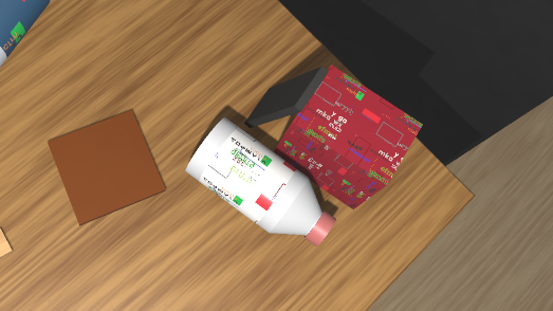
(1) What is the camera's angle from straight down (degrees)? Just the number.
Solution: 19
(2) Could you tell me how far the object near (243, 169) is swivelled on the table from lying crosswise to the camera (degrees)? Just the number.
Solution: 34
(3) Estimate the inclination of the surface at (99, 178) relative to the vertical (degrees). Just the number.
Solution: 90
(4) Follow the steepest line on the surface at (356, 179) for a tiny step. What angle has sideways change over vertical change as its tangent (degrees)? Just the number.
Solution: 0
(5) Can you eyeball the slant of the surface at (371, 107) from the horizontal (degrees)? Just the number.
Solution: 0
